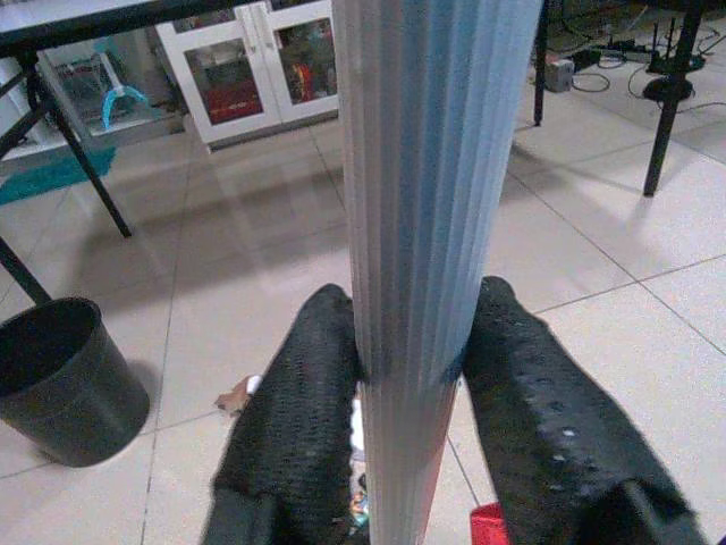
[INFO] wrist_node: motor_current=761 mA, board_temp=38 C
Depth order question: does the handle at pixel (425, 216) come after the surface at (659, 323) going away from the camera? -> No
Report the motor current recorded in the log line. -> The recorded motor current is 761 mA.
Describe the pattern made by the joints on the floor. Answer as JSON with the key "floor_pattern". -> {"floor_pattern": "a grid of thin dark lines between large pale tiles"}
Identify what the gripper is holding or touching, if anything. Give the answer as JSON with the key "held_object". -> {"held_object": "a long, translucent, pale blue-grey object"}
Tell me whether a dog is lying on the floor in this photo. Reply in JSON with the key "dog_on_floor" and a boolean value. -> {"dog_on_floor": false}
